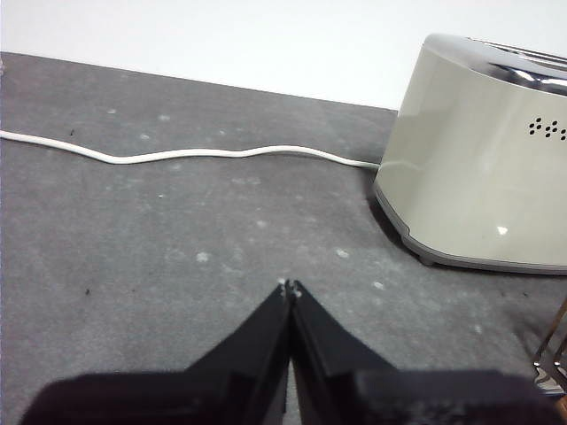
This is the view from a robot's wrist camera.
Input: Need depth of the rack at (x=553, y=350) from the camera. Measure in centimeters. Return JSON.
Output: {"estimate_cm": 31.1}
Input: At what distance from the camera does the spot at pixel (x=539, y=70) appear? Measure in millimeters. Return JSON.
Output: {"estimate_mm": 287}
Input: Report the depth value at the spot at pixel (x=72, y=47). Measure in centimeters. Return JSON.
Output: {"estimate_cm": 65.9}
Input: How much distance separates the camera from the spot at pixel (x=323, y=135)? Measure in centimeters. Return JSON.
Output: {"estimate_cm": 61.2}
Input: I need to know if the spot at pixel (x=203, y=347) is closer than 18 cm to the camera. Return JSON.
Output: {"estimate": false}
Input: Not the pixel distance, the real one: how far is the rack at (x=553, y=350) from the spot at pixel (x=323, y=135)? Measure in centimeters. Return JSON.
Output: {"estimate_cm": 40.5}
